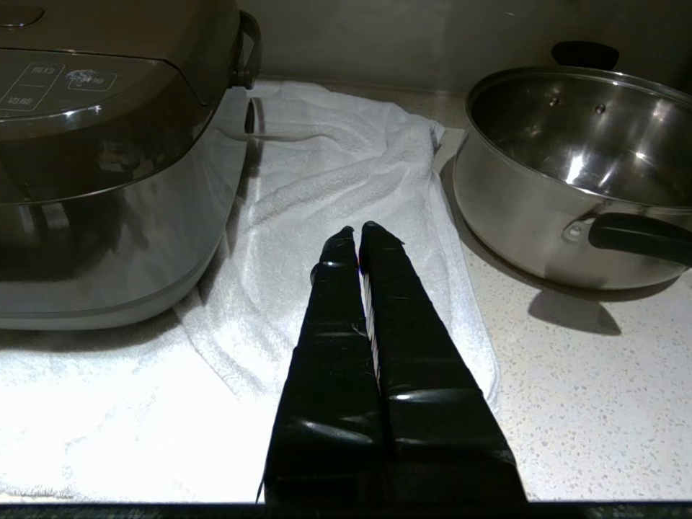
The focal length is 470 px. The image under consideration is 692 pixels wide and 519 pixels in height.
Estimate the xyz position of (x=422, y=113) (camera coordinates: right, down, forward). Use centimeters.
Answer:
(10.0, -19.1, 61.0)

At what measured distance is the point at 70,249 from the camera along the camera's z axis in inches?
10.04

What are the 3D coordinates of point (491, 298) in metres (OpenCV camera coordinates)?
(0.129, 0.035, 0.416)

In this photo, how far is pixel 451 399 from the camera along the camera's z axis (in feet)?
0.237

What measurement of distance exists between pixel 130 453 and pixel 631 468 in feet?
1.110

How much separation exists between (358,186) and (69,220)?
30.7 centimetres

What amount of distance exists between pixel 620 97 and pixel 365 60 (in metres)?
0.305

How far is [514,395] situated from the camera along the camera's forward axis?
0.354 metres

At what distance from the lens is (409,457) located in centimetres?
6.5

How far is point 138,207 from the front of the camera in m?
0.259

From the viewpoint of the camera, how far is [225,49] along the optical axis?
33.5 centimetres

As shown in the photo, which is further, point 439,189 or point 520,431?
point 439,189

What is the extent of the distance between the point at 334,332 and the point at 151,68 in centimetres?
22.4

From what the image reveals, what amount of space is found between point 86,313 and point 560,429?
337 millimetres

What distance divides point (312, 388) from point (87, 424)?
11.65 inches

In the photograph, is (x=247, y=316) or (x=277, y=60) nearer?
(x=247, y=316)

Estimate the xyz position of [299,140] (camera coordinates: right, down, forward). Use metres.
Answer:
(-0.055, -0.139, 0.539)

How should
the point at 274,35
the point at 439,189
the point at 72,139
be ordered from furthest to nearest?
the point at 274,35 > the point at 439,189 > the point at 72,139

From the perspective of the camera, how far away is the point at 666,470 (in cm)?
32.5

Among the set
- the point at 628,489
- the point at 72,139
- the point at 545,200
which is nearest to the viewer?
the point at 72,139

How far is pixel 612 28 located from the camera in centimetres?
55.6

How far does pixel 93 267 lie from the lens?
0.268 meters

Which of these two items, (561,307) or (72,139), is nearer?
(72,139)
